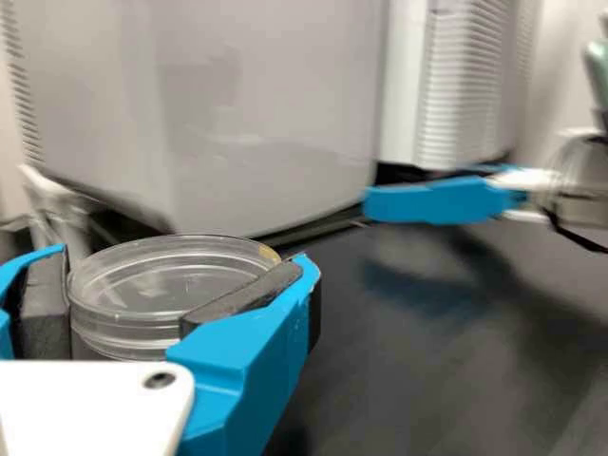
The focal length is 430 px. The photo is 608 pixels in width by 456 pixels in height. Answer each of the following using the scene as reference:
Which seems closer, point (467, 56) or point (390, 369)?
point (390, 369)

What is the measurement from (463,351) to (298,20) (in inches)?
10.98

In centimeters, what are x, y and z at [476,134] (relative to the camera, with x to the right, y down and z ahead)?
(21.7, -11.2, 53.0)

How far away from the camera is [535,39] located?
0.611 meters

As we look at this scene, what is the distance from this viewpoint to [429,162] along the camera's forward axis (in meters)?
0.502

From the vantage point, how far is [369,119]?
1.530 ft

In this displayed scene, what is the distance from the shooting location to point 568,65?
1.985 feet

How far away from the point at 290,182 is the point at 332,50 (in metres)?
0.125

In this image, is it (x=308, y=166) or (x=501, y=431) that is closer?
(x=501, y=431)

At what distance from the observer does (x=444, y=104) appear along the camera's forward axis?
1.572ft

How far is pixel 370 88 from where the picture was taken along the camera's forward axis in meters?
0.455

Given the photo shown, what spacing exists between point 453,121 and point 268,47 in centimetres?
24.8

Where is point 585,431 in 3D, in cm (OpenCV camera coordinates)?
(9.8, 7.1, 14.6)

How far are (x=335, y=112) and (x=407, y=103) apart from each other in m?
0.123

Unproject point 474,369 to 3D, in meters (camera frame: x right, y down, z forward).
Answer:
(0.072, 0.060, 0.178)

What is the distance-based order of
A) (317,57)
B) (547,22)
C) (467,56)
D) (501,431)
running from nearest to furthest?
(501,431) < (317,57) < (467,56) < (547,22)

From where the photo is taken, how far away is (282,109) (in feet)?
1.175

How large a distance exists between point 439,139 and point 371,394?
0.389 meters

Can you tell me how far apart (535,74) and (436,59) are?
26.5 centimetres

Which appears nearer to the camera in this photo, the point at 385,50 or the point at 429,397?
the point at 429,397

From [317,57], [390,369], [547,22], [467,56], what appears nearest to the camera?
[390,369]

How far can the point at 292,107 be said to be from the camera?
366 millimetres

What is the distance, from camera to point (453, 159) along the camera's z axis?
0.497 metres
